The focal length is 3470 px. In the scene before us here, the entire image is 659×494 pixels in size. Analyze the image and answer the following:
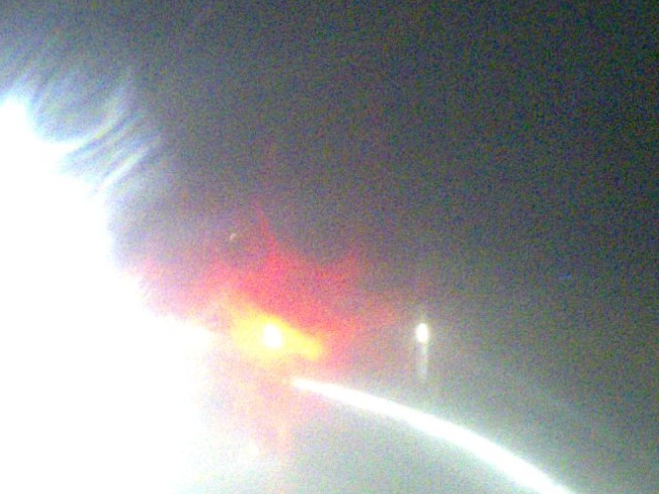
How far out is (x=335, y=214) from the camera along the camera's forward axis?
2506 cm

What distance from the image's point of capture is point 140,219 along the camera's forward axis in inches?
987

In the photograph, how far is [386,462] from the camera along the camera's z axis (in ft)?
82.1

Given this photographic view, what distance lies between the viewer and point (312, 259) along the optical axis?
82.4 ft

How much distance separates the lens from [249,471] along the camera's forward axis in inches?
985

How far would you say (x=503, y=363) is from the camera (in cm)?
3940

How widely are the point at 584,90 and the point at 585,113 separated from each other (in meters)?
0.34

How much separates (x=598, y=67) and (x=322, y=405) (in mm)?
25658

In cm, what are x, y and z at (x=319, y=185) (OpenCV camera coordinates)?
(-8, -43, 2488)

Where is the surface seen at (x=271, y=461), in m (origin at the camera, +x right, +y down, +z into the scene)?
(-0.42, 1.54, 25.07)

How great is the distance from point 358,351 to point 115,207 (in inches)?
80.3

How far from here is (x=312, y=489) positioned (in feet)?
82.1

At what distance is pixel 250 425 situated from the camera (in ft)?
82.2

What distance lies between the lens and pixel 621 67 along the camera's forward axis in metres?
50.1

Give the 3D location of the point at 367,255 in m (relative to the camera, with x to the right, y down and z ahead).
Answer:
(0.28, 0.07, 25.27)
